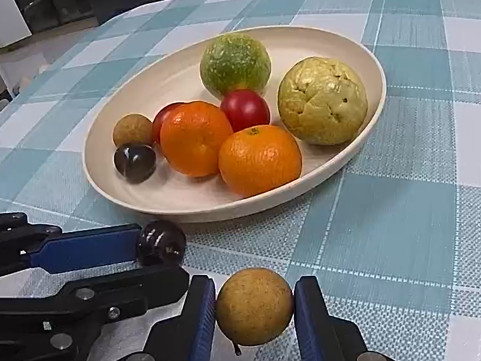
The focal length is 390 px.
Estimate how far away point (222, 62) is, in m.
0.23
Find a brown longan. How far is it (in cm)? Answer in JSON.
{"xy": [254, 306], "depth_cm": 11.2}
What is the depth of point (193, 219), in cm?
17.6
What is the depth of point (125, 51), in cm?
41.6
